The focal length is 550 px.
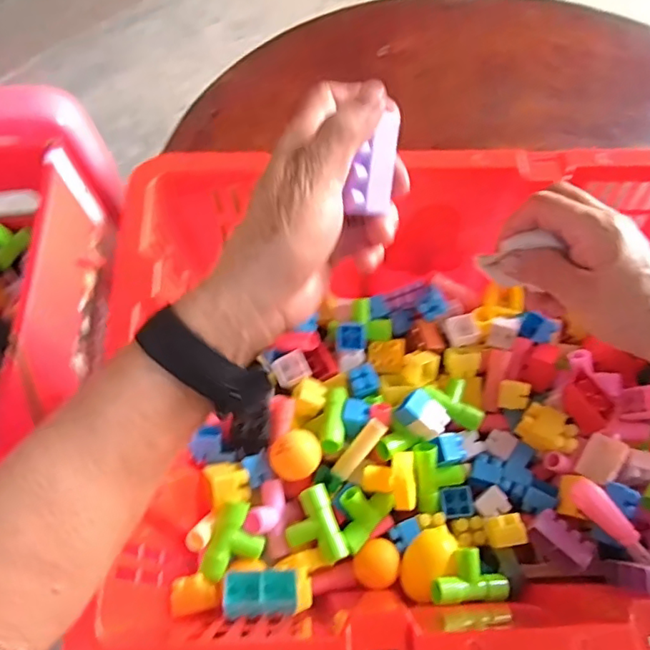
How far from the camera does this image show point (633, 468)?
0.424 metres

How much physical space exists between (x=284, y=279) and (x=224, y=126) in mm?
496

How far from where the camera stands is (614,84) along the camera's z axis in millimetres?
704

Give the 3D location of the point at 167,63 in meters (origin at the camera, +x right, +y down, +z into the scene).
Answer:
(-0.401, -0.661, 1.488)

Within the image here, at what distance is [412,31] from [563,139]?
24.7cm

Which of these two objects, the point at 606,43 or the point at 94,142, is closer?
the point at 94,142

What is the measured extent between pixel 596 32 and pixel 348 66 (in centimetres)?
34.4

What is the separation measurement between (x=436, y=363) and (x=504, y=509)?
0.441ft

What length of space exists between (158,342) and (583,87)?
675mm

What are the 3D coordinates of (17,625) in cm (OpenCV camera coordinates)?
(-13.0, 12.8, 22.3)

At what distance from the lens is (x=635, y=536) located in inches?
14.67

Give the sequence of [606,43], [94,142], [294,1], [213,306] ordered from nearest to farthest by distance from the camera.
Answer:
[213,306], [94,142], [606,43], [294,1]

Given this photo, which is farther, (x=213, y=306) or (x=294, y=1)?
(x=294, y=1)

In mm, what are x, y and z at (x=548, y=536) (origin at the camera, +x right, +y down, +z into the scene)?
(168, 160, 391)

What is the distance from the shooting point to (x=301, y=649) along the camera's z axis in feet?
0.882

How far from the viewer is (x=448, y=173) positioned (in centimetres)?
43.6

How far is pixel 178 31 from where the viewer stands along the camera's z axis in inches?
59.91

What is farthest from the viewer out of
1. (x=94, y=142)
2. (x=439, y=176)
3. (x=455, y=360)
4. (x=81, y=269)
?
(x=94, y=142)

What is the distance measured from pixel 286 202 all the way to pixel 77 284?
378mm

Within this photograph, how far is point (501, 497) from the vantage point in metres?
0.429

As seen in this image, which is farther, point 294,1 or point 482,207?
point 294,1

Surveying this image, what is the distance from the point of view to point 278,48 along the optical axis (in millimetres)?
760

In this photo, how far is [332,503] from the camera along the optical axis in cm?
41.4
